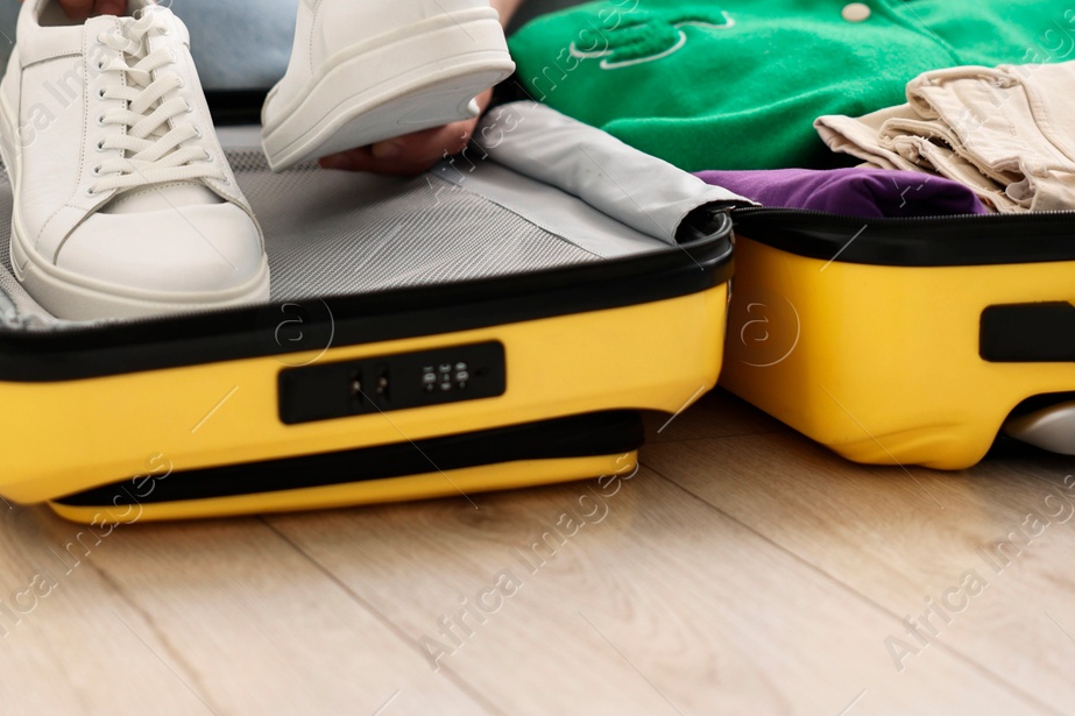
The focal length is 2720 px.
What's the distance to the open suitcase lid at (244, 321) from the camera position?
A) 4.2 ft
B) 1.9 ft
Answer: A) 4.2 ft
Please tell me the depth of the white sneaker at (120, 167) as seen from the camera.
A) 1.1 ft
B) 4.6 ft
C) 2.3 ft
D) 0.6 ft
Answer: B) 4.6 ft
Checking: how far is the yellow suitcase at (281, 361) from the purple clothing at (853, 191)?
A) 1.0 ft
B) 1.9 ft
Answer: A) 1.0 ft
